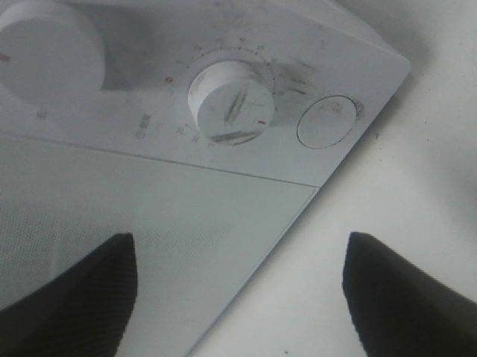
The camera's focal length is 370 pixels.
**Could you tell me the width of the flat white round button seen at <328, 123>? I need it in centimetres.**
Approx. 3.4cm

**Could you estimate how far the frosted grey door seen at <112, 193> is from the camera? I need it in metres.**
Approx. 0.198m

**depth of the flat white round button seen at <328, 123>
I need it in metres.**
Approx. 0.204m

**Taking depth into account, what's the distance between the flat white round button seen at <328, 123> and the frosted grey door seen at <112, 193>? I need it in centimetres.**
Approx. 12.2cm

